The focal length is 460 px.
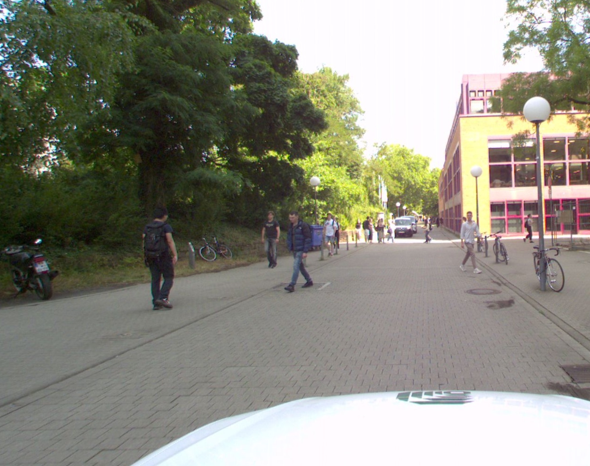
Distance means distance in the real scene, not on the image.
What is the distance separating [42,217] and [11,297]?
3381mm

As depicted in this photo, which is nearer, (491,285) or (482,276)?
(491,285)

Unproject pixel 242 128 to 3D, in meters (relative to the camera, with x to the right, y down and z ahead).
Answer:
(-1.89, -4.33, 20.42)

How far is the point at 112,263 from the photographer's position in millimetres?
15032

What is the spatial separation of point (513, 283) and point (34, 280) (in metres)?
9.89

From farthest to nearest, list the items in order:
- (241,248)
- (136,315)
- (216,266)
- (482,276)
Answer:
(241,248)
(216,266)
(482,276)
(136,315)

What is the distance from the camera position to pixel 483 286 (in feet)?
32.6

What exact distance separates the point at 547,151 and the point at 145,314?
126 feet

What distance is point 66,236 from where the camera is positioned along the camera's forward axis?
14608mm

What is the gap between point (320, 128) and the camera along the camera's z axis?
2125 cm

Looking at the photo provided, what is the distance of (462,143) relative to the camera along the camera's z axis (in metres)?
31.9

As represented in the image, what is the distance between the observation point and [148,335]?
282 inches

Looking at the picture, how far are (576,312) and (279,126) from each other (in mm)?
15592

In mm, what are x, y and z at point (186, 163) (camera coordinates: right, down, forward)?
(-3614, -2556, 18579)

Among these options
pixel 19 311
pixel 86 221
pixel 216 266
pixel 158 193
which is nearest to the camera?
pixel 19 311

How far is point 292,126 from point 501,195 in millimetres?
18310

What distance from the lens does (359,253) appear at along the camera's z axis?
2269 cm

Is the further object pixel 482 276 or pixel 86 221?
pixel 86 221

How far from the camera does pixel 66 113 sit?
10.8 m

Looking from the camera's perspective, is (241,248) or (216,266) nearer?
(216,266)

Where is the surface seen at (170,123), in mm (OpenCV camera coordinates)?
(-3893, -3699, 17321)

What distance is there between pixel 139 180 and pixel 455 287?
1487cm

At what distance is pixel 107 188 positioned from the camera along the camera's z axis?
16.2 meters
